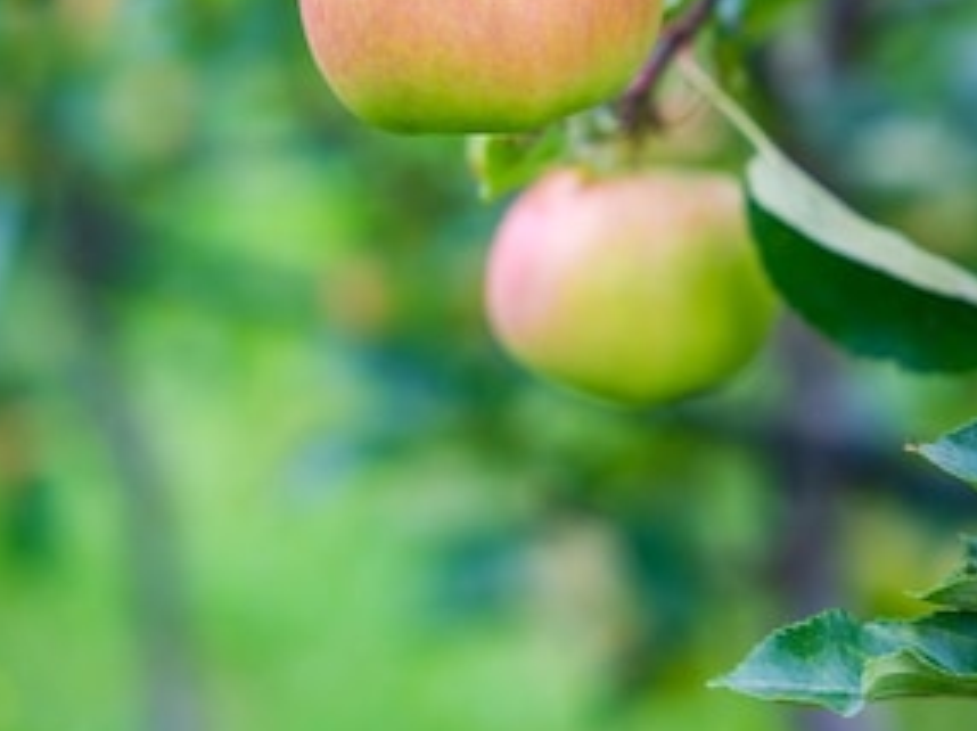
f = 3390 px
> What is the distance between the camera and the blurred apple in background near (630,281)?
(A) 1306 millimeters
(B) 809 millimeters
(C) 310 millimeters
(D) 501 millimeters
B
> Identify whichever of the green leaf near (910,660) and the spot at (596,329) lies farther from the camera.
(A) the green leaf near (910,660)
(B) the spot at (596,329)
B
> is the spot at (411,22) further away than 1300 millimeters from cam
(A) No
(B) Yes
A
